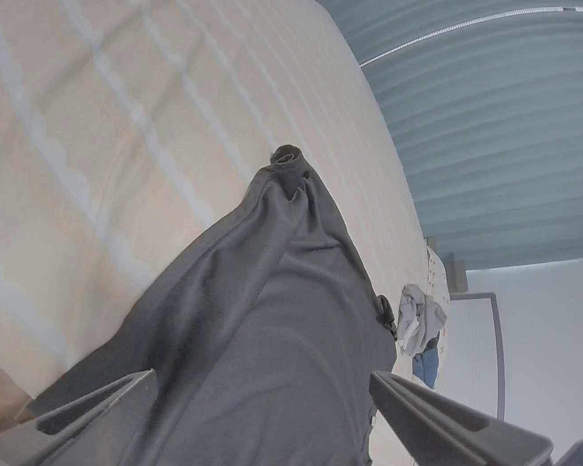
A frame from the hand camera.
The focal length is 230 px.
1. For this image, determine the depth of the spot at pixel <210, 304>. Measure in inches. Digits only.
6.4
2. how about the spot at pixel <379, 159>, is it farther than 20 inches from the camera
Return a boolean.
true
3. How much distance separates the camera from the spot at pixel <334, 426>, in inches? Digits only.
11.3
4. Checking: how far is the spot at pixel <265, 101> from my camera right now, in inches? Digits only.
11.9
